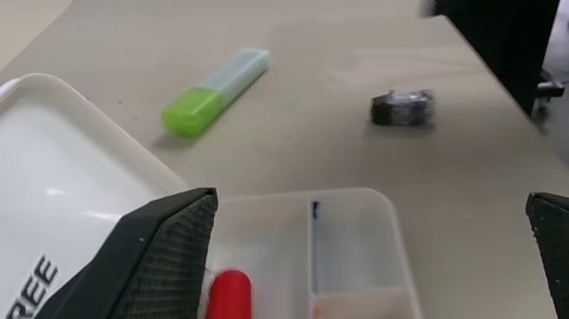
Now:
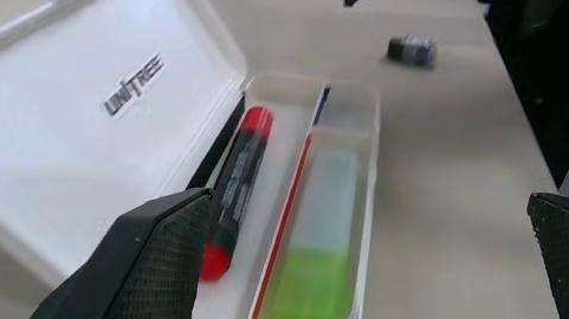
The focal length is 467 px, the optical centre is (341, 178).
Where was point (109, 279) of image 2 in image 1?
on the gripper
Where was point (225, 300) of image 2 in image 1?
out of view
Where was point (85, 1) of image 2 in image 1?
out of view
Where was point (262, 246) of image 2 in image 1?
out of view
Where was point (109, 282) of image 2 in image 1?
on the gripper
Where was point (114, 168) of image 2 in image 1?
out of view
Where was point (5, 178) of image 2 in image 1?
out of view
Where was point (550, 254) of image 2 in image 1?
on the gripper
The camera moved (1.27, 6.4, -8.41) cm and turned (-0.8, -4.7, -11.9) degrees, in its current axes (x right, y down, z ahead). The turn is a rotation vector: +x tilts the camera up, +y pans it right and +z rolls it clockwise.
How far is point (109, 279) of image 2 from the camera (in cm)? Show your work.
Match in image 1: it moves with the camera, so can't triangulate
Depth ≈ 6.3 cm
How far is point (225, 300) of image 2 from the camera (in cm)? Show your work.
Match in image 1: out of view, so can't triangulate
Depth ≈ 18.4 cm
